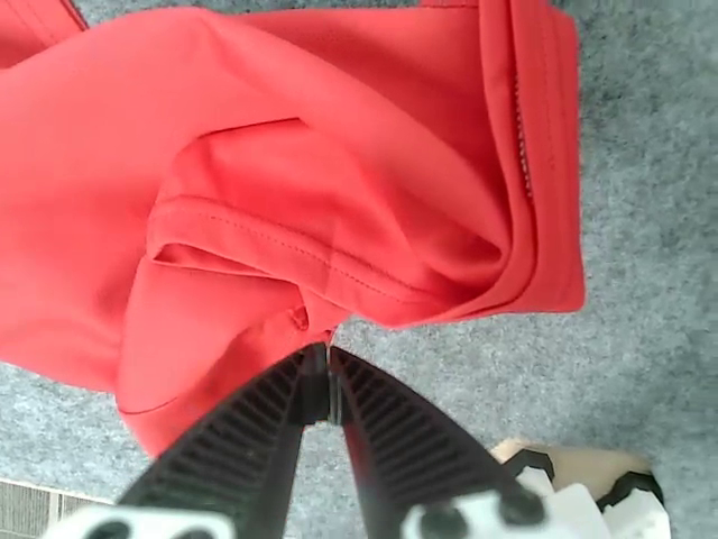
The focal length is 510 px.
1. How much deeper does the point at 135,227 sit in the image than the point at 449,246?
By about 2.5 centimeters.
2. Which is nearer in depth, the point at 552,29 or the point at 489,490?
The point at 489,490, by the look of it.
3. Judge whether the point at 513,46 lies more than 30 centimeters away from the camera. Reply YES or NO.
NO
